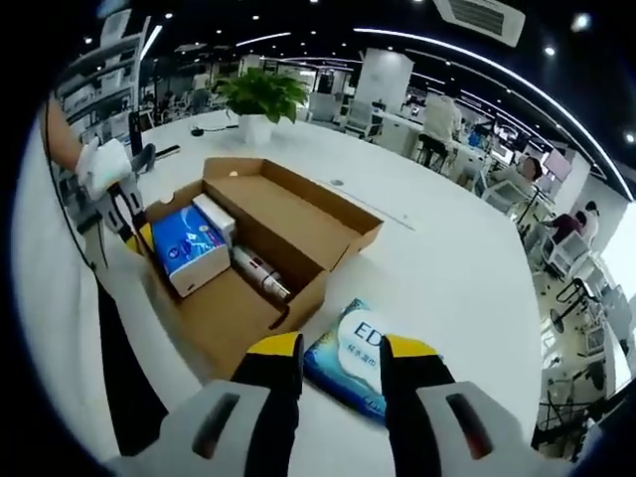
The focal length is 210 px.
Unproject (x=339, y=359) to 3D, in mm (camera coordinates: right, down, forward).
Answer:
(4, 111, 179)

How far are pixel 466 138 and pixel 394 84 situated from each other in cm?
225.0

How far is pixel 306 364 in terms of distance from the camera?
7.51 inches

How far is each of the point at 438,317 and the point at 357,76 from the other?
19.812 ft

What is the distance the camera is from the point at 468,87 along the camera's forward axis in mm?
3512

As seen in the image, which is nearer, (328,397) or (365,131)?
(328,397)

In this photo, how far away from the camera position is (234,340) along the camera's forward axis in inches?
8.68

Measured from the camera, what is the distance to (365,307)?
23.7cm

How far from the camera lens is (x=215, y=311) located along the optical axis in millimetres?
241

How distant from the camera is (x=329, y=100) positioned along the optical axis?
2742mm

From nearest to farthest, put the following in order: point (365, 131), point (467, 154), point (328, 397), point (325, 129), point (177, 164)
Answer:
1. point (328, 397)
2. point (177, 164)
3. point (325, 129)
4. point (467, 154)
5. point (365, 131)

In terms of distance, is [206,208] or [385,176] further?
[385,176]

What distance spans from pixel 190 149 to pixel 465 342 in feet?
3.351

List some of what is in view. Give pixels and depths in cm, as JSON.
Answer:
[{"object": "box", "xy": [234, 332], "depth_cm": 22.8}, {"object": "potted plant", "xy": [259, 99], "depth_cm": 57.8}]

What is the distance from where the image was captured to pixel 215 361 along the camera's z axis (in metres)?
0.194

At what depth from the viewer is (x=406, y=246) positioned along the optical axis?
42.7 cm

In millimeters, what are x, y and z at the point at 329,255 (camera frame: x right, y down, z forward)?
(-6, 16, 253)

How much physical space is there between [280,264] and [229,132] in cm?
90.4
